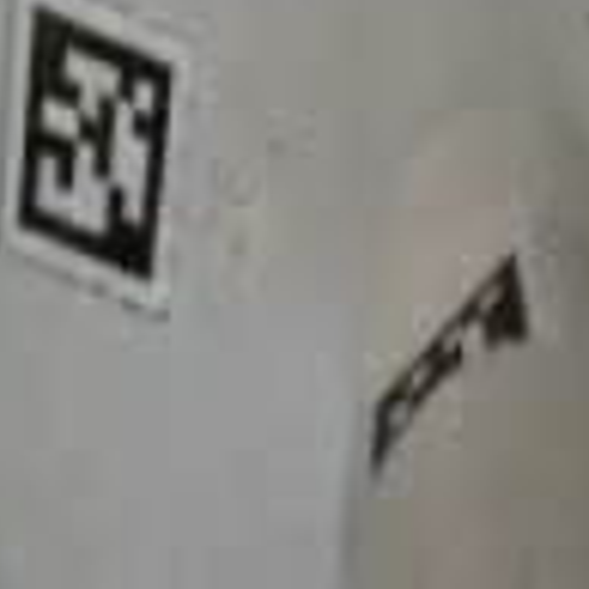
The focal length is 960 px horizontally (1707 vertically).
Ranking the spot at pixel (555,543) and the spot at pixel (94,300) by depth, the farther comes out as the spot at pixel (94,300).
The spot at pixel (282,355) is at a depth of 15.1 cm.
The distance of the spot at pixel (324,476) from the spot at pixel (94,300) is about 3.9 cm.
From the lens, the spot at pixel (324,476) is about 15.4 cm away.
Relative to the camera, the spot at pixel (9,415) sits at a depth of 15.8 cm.
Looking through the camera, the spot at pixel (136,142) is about 14.7 cm away.
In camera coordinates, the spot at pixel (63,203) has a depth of 15.0 cm.
